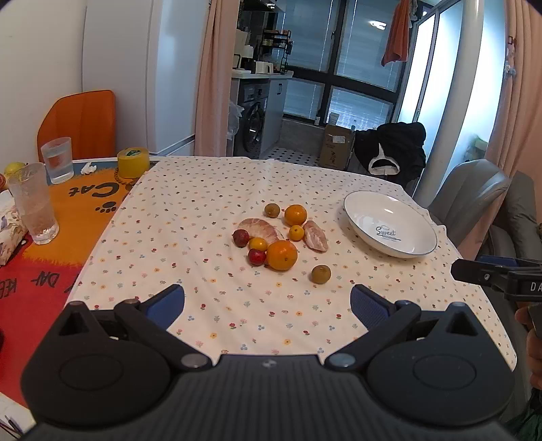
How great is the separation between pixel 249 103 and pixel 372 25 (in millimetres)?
1841

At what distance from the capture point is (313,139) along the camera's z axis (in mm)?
2804

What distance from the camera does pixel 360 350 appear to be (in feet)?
0.21

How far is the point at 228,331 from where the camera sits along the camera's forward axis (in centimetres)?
26.7

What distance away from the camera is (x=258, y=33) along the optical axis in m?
2.26

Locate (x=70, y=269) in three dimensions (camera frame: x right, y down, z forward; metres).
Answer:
(-0.295, 0.064, 0.286)

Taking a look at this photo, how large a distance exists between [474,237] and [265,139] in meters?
2.07

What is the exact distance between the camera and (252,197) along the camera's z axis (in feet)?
1.65

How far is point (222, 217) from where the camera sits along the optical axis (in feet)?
1.44

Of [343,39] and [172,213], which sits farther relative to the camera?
[343,39]

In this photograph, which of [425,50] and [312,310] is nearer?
[312,310]

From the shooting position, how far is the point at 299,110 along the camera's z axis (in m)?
2.80

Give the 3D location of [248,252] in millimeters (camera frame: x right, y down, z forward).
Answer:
(-29, 36, 356)

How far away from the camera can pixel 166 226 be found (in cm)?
37.6

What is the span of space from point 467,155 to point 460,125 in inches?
7.82

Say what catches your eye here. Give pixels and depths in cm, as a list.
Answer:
- oranges (282, 254): 34.2 cm

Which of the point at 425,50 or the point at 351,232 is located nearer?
the point at 351,232

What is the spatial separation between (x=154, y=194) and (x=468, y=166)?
1439 millimetres
